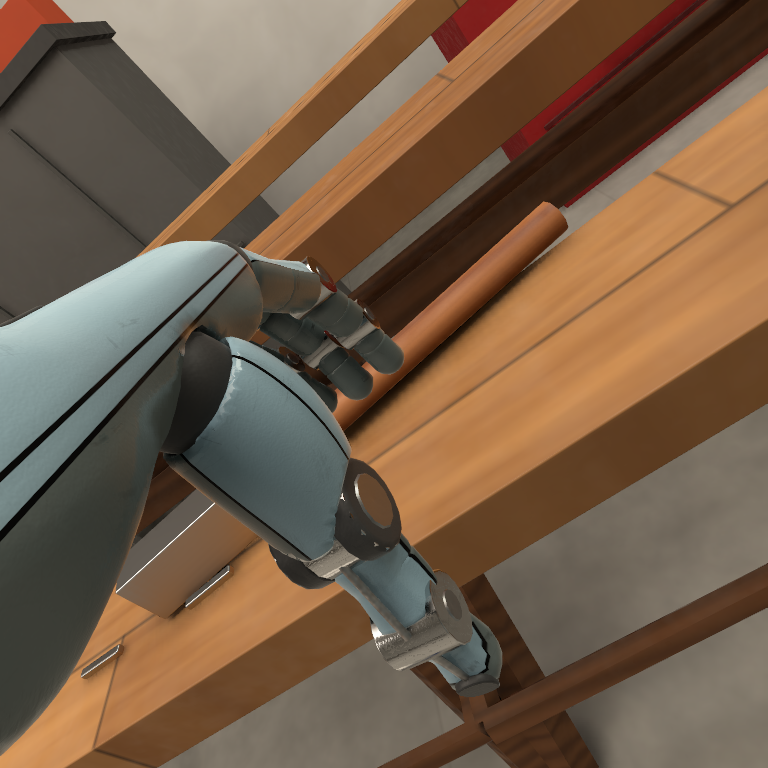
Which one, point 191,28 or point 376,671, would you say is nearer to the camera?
point 376,671

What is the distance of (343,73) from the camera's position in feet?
3.297

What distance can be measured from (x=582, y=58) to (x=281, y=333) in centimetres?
57.8

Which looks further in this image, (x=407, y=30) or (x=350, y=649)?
(x=407, y=30)

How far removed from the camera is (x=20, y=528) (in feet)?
0.188

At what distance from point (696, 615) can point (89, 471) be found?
90.5 cm

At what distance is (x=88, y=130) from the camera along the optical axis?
176.0 cm

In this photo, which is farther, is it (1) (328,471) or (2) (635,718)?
(2) (635,718)

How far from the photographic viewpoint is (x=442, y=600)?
0.133 meters

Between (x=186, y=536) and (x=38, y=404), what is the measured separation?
1.618 ft

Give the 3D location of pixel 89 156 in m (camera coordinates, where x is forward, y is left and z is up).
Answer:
(1.800, 0.953, 0.736)

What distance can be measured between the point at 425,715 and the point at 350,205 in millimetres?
1177

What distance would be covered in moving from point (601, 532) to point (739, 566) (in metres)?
0.287

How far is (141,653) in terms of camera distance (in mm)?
548

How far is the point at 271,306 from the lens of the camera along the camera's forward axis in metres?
0.174

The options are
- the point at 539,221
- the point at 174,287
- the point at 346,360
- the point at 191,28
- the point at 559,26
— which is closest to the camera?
the point at 174,287

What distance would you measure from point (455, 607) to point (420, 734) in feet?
4.477

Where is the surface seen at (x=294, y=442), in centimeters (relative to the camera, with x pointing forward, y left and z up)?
(10.9, 1.8, -1.1)

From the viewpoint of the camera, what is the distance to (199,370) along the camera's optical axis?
0.102m

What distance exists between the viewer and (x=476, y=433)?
0.436m

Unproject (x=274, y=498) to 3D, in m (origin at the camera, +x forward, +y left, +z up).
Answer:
(0.110, 0.022, -0.023)

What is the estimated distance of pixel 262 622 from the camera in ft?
1.507

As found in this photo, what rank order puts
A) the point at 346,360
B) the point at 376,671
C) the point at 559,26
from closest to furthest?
the point at 346,360 → the point at 559,26 → the point at 376,671
